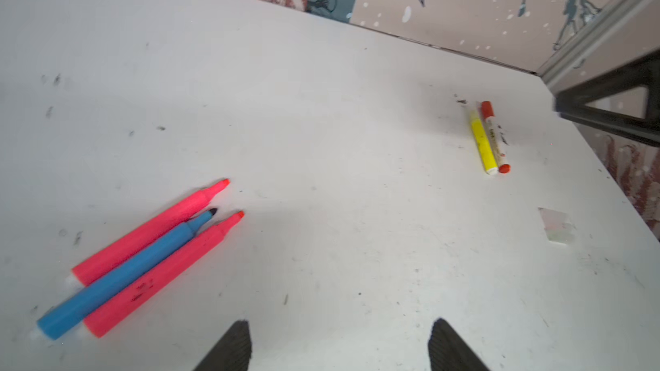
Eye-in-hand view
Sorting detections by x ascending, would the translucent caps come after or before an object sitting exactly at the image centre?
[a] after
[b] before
[a] after
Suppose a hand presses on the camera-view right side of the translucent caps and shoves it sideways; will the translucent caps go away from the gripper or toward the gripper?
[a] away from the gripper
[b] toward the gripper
[b] toward the gripper
